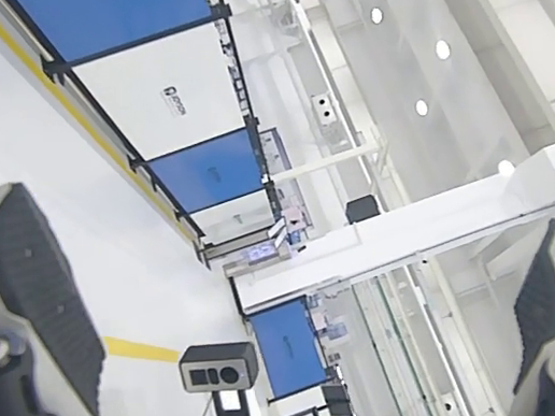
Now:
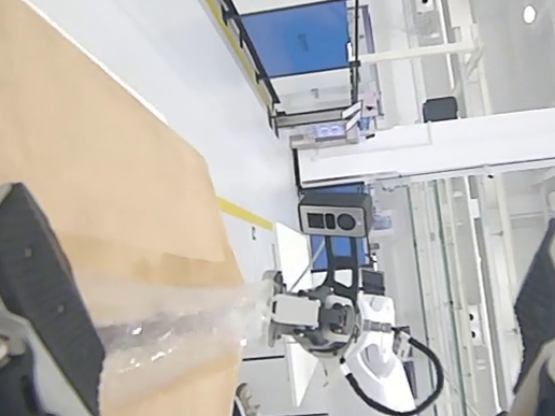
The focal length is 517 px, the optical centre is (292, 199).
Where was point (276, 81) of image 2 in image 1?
[197, 215]
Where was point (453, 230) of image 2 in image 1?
[406, 322]
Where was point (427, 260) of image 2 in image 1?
[390, 358]
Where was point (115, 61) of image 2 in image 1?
hidden
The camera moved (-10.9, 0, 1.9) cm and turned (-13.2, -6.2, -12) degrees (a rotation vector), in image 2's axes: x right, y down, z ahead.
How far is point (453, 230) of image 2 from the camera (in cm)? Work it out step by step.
Same point in image 1: (406, 322)
Lens distortion: small
Corrected for the turn = (406, 322) rotated by (13.2, 6.2, 12) degrees = (445, 230)
Shift in x = 445 - 453 = -8 px, too small to triangulate
Depth by eye ≈ 713.9 cm
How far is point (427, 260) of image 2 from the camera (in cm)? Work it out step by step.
Same point in image 1: (390, 358)
Lens distortion: small
Corrected for the turn = (390, 358) rotated by (13.2, 6.2, 12) degrees = (421, 259)
Shift in x = 421 - 427 = -6 px, too small to triangulate
Depth by eye ≈ 724.2 cm
